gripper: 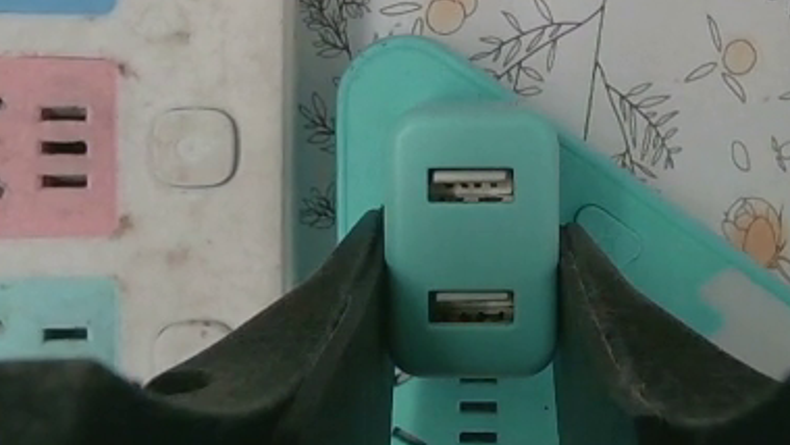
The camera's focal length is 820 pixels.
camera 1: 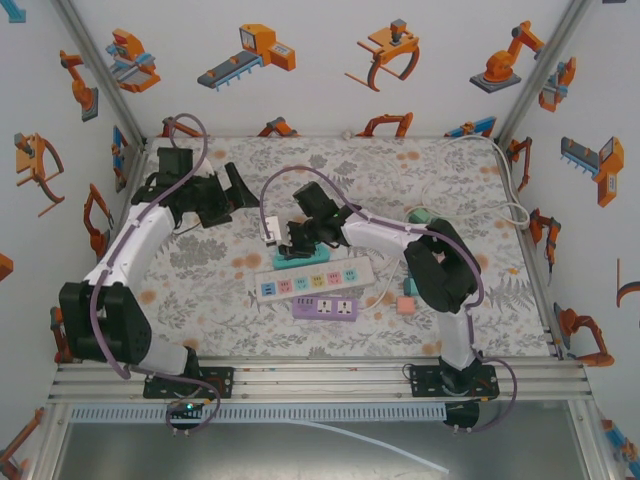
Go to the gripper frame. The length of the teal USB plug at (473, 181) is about 40 mm.
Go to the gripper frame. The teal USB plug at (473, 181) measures 25 mm across.
